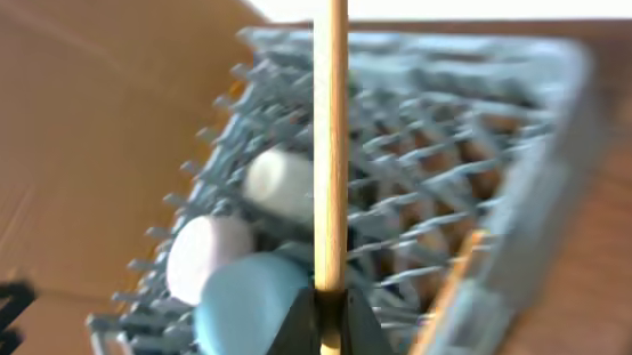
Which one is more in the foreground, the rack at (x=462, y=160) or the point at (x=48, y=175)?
the rack at (x=462, y=160)
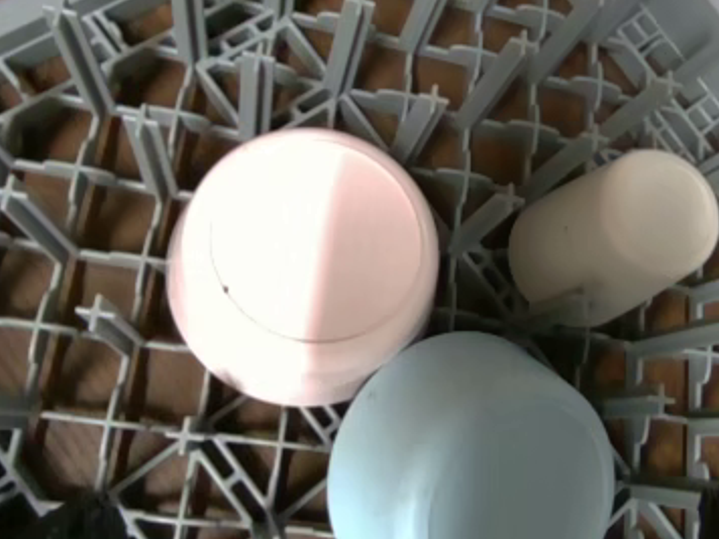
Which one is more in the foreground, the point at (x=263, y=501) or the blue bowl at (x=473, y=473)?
the blue bowl at (x=473, y=473)
